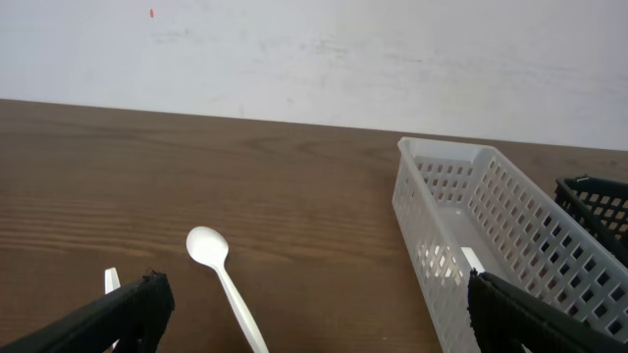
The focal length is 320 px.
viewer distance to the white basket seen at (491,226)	14.7in.
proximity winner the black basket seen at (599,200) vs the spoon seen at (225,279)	The spoon.
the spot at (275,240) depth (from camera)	13.6in.
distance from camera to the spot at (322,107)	23.3in.
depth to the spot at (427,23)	20.5in.
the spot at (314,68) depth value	21.6in.
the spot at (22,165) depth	15.7in.
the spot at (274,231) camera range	14.0in.
